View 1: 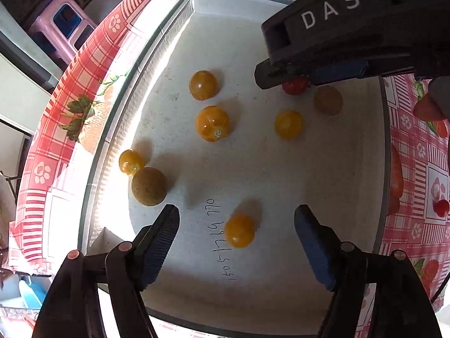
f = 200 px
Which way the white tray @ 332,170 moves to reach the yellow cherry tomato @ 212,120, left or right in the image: left.
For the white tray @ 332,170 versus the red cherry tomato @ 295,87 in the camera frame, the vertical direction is down.
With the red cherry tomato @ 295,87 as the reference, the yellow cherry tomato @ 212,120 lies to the left in the picture.
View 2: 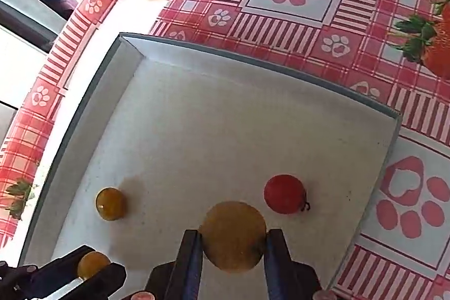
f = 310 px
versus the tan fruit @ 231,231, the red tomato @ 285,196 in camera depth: farther
